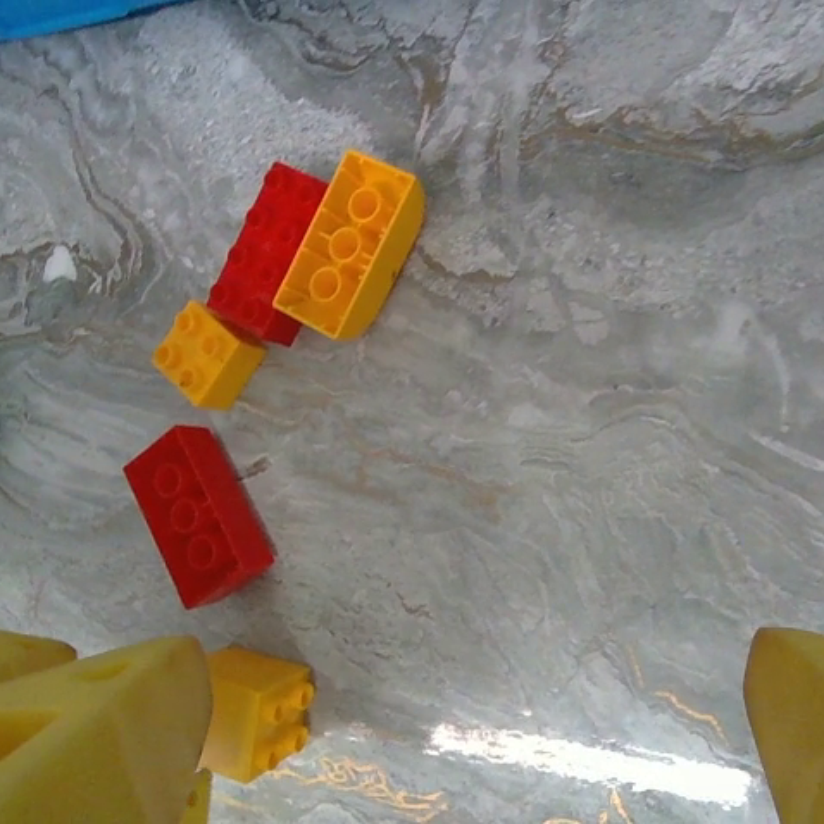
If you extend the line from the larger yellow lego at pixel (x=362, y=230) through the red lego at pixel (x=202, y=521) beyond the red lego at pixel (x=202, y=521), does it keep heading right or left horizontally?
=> Left
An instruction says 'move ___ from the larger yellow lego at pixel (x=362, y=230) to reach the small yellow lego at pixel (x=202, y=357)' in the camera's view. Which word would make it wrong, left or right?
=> Right
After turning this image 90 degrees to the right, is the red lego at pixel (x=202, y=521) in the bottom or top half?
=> Top
